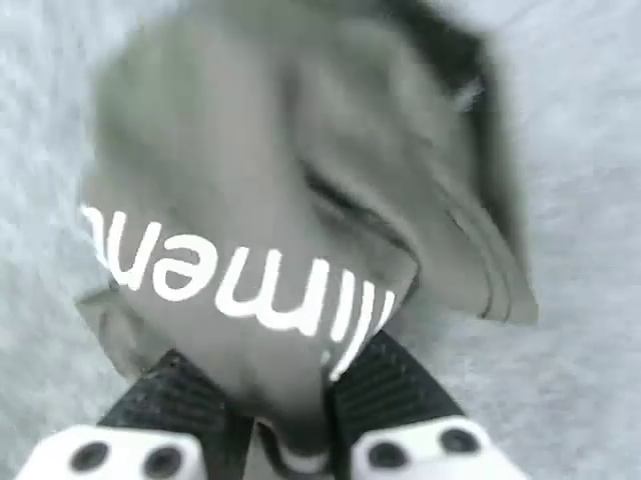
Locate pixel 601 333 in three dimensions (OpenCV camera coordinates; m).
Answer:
(0.144, 0.050, 0.229)

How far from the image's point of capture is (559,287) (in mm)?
221

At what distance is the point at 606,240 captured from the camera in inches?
8.64

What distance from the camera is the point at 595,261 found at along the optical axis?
0.724ft

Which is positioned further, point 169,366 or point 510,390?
point 510,390

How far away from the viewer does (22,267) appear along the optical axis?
195 millimetres

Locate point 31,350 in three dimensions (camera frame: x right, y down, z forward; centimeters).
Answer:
(-12.4, 5.1, 20.0)

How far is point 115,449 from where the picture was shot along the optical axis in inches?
2.91

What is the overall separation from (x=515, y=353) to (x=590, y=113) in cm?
11.8

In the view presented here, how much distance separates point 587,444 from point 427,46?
21.9 cm

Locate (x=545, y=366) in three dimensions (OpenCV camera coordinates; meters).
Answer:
(0.115, 0.066, 0.228)

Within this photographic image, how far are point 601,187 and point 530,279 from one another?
0.05m

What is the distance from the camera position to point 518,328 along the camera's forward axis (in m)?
0.22

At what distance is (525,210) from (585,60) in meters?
0.07

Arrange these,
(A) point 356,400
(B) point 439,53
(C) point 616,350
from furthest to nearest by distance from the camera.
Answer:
(C) point 616,350 > (B) point 439,53 > (A) point 356,400

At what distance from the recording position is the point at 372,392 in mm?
92

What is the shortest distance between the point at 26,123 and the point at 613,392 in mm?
306

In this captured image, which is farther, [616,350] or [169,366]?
[616,350]

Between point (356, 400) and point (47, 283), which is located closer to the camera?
point (356, 400)

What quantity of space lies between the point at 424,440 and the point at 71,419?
18.7 cm

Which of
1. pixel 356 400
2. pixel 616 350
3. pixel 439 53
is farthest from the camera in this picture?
pixel 616 350

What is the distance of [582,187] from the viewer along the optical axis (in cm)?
21.3

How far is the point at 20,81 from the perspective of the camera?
0.18m
